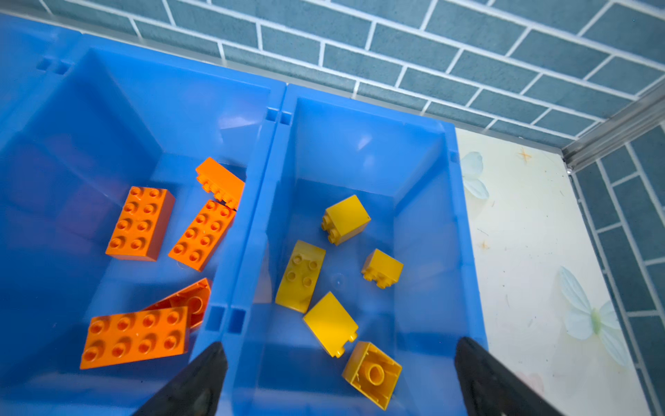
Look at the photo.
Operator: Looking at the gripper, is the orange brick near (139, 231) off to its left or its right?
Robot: left
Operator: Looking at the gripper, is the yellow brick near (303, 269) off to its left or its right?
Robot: left
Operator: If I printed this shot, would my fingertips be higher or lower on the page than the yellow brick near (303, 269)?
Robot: lower
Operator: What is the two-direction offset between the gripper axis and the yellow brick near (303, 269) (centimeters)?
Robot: left 3.2 centimeters / down 6.0 centimeters
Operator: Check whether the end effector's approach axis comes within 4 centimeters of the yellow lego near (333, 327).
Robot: no
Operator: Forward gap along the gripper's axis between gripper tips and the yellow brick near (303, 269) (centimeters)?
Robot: ~12.1 centimeters
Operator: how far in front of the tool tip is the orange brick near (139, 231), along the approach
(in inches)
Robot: ~4.6 inches
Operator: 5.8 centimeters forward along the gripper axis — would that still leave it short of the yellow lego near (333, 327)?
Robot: yes
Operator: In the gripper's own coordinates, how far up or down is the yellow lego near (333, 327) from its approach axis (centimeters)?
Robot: down 8.5 centimeters
